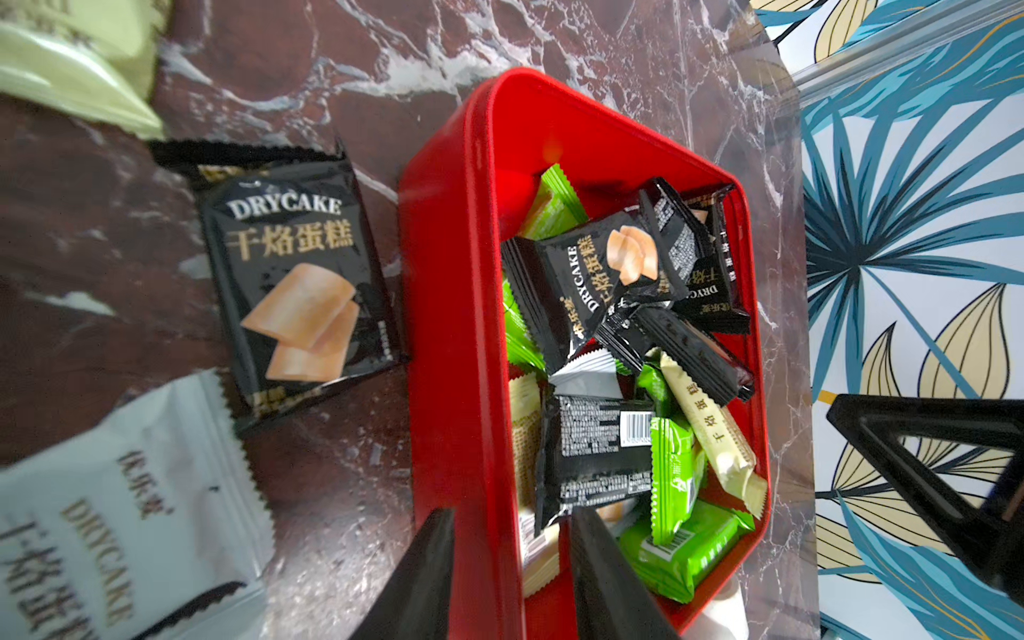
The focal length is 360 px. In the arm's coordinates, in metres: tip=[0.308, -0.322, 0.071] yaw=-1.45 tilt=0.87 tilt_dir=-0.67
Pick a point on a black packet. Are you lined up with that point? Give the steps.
Black packet: at (279, 201)
Going straight down, the gripper lands at: (510, 521)
Error right in the image ≈ -0.052 m
Error up in the image ≈ 0.081 m
Image right, in the arm's axes = (cos(yaw), sin(yaw)) = (cos(-1.45), sin(-1.45)) = (0.121, -0.993)
Image up, in the arm's axes = (-sin(yaw), cos(yaw)) = (0.993, 0.121)
Move = error right · image right + error up · image up = -0.052 · (0.121, -0.993) + 0.081 · (0.993, 0.121) = (0.074, 0.061) m
Target = tip + move = (0.308, -0.322) + (0.074, 0.061) = (0.382, -0.261) m
Distance to move = √(0.074² + 0.061²) = 0.096 m
Lined up (within 0.02 m)? 0.096 ≥ 0.02, so no
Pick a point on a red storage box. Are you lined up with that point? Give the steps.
Red storage box: at (524, 125)
Going straight down, the gripper lands at: (510, 521)
Error right in the image ≈ 0.019 m
Error up in the image ≈ 0.120 m
Image right, in the arm's axes = (cos(yaw), sin(yaw)) = (cos(-1.45), sin(-1.45)) = (0.121, -0.993)
Image up, in the arm's axes = (-sin(yaw), cos(yaw)) = (0.993, 0.121)
Move = error right · image right + error up · image up = 0.019 · (0.121, -0.993) + 0.120 · (0.993, 0.121) = (0.121, -0.004) m
Target = tip + move = (0.308, -0.322) + (0.121, -0.004) = (0.429, -0.326) m
Distance to move = √(0.121² + (-0.004)²) = 0.121 m
Lined up (within 0.02 m)? 0.121 ≥ 0.02, so no
